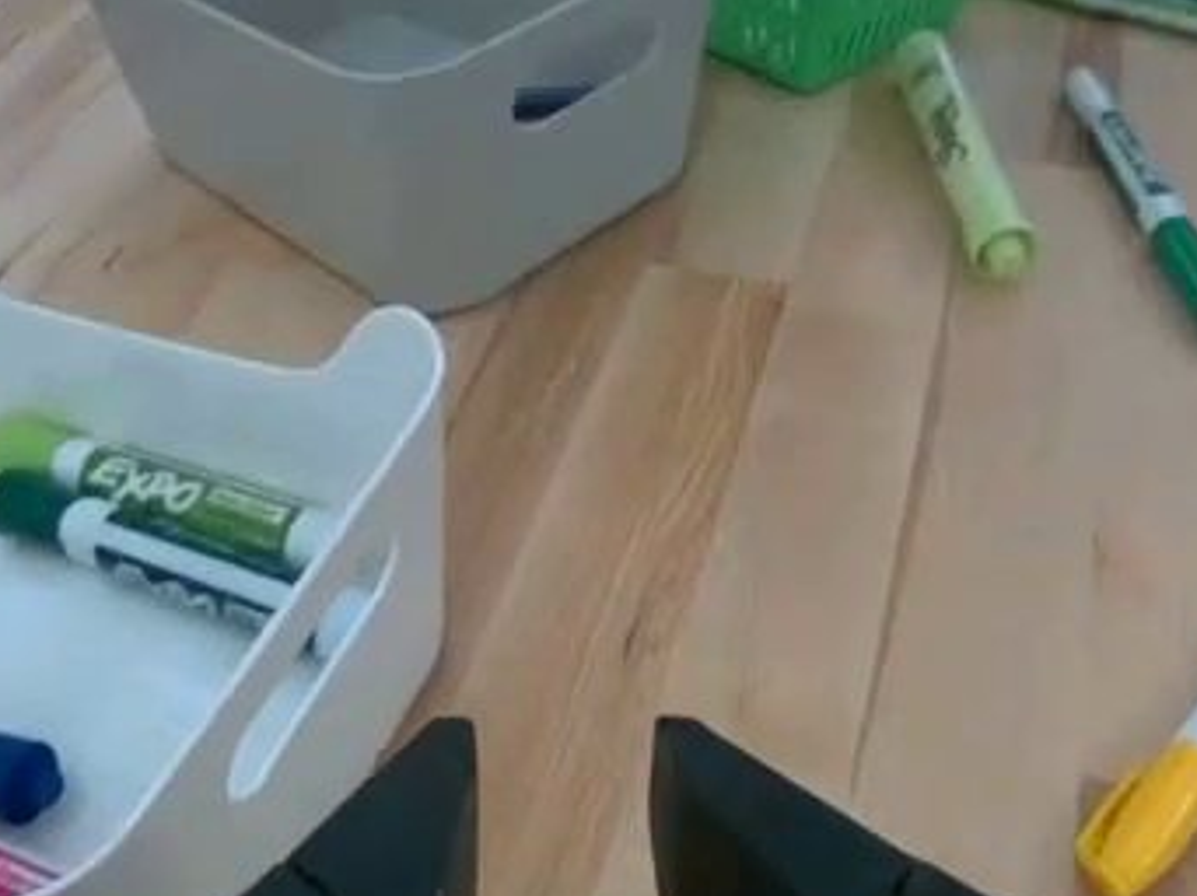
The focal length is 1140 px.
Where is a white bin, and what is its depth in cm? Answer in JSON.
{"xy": [400, 8], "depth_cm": 45.7}
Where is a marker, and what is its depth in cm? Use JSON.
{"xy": [1146, 824], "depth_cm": 21.2}
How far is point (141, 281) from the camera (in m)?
0.37
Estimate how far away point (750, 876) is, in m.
0.08
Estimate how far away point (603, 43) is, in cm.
30.9
